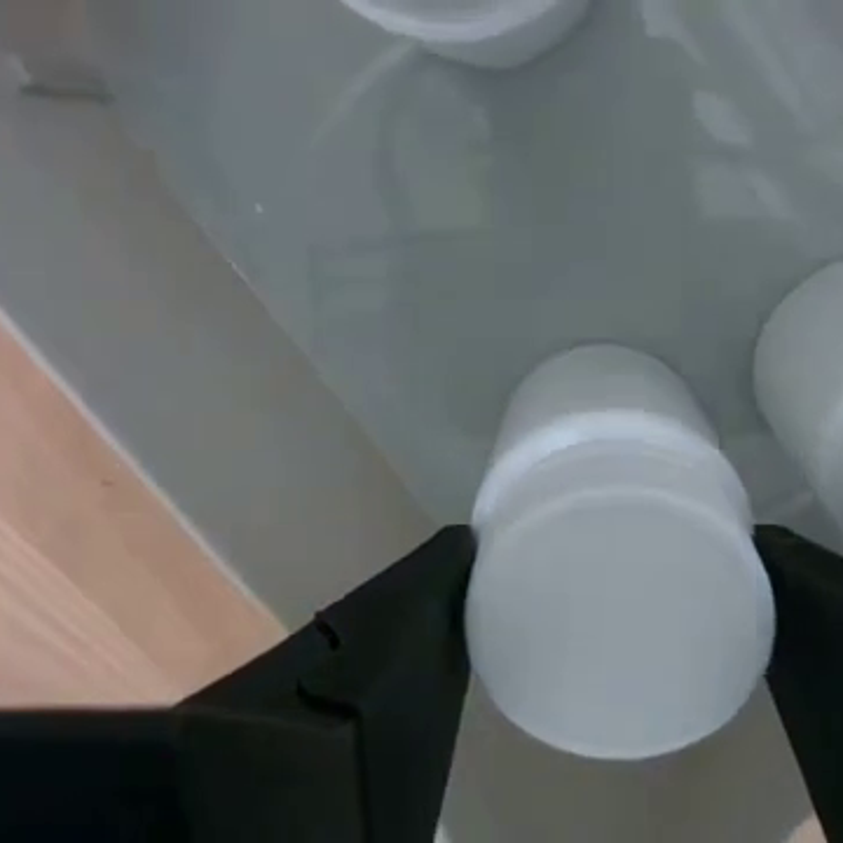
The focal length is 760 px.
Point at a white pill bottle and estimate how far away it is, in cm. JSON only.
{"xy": [607, 563], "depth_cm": 8.0}
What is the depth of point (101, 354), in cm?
15.3
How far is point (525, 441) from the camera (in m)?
0.101
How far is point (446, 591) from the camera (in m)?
0.083
